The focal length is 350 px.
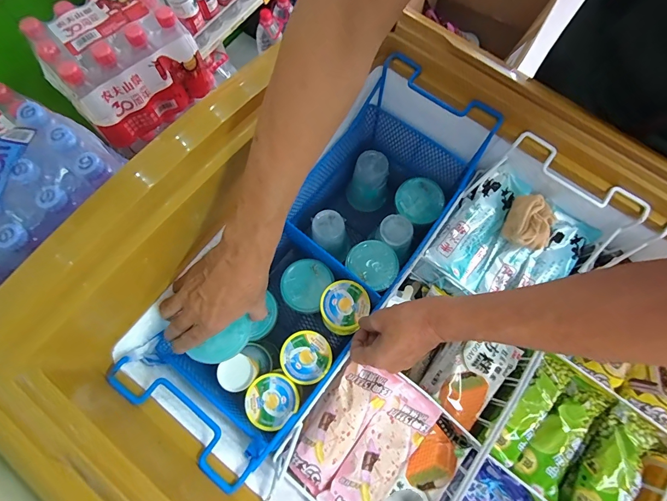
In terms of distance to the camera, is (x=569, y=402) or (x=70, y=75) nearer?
(x=569, y=402)

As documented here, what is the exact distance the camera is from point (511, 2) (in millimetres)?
727

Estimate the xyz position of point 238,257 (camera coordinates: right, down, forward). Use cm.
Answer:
(-9.7, 0.7, 35.0)

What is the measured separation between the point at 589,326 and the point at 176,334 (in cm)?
41.5

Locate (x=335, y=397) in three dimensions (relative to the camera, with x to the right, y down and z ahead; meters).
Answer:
(0.002, 0.200, 0.470)

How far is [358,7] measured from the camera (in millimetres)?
272

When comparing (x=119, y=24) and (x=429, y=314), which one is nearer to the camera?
(x=429, y=314)

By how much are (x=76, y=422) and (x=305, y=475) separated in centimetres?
27.9

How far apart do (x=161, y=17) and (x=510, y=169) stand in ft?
2.043

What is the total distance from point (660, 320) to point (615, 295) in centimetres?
3.4

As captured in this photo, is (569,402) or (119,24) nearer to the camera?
(569,402)

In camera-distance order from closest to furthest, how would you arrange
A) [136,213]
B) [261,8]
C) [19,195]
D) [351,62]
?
[351,62] < [136,213] < [19,195] < [261,8]

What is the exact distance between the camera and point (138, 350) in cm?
41.0

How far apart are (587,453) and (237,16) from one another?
1.171 m

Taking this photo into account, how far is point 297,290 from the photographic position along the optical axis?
0.579m

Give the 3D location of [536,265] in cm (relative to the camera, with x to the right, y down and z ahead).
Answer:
(30.3, 2.2, 52.5)

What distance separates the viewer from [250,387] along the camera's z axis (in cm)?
49.4

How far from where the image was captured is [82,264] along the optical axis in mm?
319

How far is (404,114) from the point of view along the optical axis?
1.917 feet

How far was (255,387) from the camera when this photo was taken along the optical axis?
1.618 feet

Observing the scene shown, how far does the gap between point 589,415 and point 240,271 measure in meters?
0.519

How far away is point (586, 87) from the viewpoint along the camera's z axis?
1.634 feet

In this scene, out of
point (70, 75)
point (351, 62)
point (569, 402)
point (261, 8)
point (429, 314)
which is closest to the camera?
point (351, 62)
